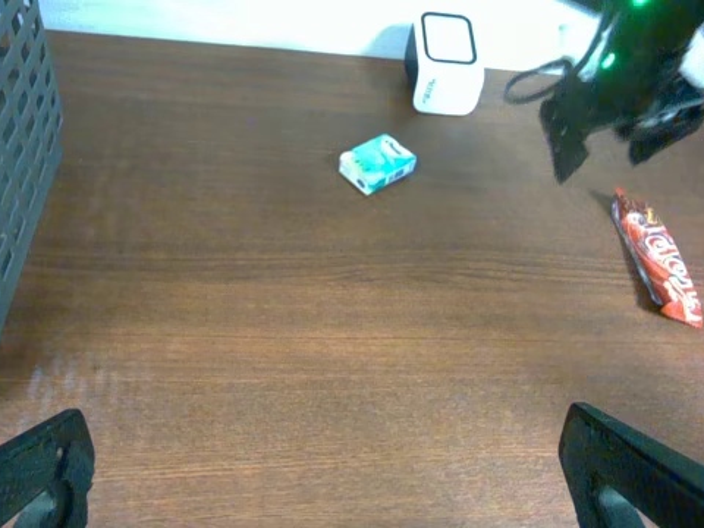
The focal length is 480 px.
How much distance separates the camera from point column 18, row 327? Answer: approximately 372mm
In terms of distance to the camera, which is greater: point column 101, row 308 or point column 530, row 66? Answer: point column 530, row 66
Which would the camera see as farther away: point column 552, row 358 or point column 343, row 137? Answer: point column 343, row 137
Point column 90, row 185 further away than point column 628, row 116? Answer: yes
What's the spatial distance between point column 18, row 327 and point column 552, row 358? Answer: approximately 464mm
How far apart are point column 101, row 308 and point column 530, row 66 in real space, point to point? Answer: approximately 723mm
